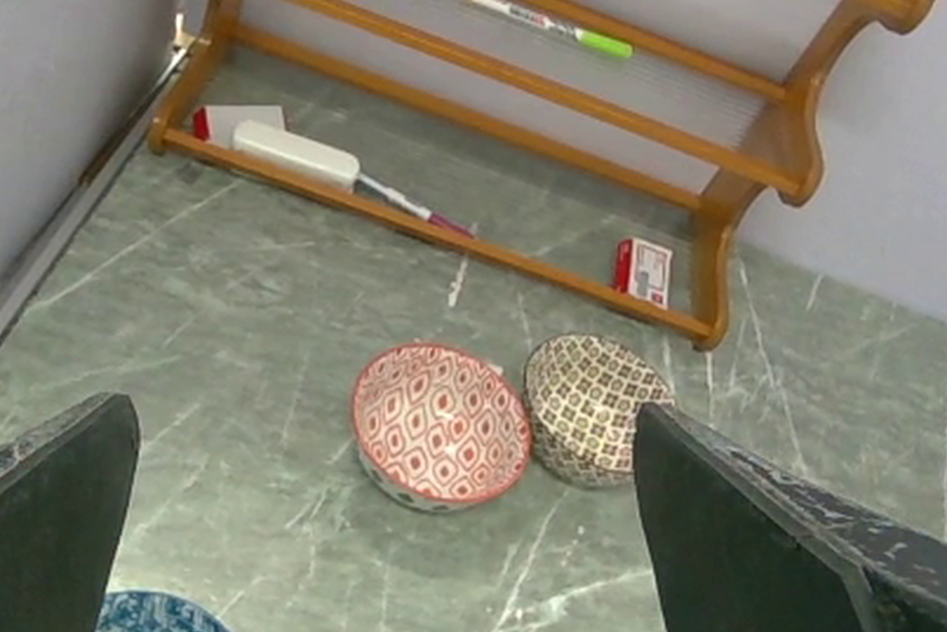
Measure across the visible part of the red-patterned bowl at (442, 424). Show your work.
Physical size ≈ 11.3 cm
Edges: (356, 427), (529, 427)
Size in the image = 529 - 356 = 173 px
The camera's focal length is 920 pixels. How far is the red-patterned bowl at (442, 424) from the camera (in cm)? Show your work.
Distance = focal length × physical size / size in the image = 920 × 11.3 / 173 = 60.1 cm
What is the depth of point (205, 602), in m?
0.521
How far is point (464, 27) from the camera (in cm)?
78.6
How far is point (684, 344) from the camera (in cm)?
77.4
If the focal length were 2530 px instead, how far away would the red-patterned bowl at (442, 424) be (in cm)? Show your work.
Distance = focal length × physical size / size in the image = 2530 × 11.3 / 173 = 165.3 cm
